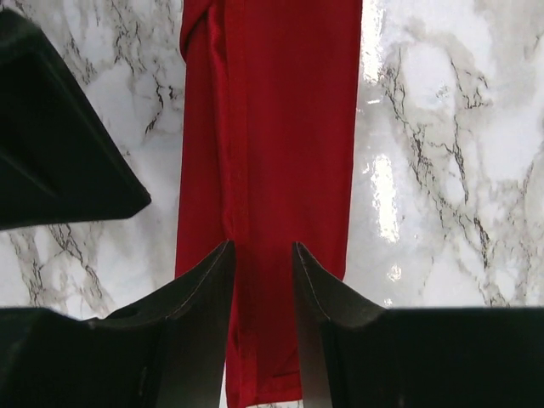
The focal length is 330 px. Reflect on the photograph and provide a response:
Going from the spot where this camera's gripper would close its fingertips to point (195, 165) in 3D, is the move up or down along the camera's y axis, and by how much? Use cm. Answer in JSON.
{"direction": "up", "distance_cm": 4.1}

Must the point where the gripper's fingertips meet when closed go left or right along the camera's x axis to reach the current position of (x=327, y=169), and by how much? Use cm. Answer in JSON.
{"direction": "right", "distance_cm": 3.4}

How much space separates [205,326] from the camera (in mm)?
93

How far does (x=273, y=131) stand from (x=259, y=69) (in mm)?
30

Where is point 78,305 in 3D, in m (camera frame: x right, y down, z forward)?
(-0.119, 0.059, 0.200)

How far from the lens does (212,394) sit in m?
0.10

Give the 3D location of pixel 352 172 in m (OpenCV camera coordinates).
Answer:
(0.042, -0.019, 0.179)

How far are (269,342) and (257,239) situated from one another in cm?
5.2

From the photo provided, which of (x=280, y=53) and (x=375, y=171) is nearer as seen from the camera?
(x=280, y=53)

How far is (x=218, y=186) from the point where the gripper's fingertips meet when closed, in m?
0.04

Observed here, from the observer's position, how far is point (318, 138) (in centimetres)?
16.8

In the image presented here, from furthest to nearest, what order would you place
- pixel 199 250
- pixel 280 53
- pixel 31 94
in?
pixel 199 250, pixel 280 53, pixel 31 94

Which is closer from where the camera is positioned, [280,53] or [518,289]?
[280,53]

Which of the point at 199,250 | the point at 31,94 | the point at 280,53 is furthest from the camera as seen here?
the point at 199,250

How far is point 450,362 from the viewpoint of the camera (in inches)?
1.17

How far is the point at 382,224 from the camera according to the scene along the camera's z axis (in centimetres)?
18.6

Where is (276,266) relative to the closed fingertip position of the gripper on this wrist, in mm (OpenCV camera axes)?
(8, 11, 19)

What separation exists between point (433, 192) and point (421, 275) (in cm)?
4.8

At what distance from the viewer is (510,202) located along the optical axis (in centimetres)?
18.2

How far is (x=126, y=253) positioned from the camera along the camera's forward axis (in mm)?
194

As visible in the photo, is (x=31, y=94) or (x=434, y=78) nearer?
(x=31, y=94)

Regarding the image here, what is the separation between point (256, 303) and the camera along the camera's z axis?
0.17 metres

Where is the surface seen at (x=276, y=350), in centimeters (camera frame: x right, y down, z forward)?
(0.1, 7.1, 16.6)

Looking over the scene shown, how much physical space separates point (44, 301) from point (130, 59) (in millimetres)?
152

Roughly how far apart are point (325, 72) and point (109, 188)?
4.45 inches

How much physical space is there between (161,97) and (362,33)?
0.11 meters

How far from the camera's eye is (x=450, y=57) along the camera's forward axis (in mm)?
171
